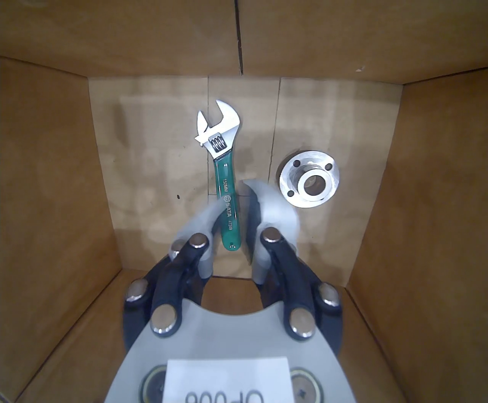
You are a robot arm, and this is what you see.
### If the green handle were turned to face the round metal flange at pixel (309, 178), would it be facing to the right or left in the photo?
right

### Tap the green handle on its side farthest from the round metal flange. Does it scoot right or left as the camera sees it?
right

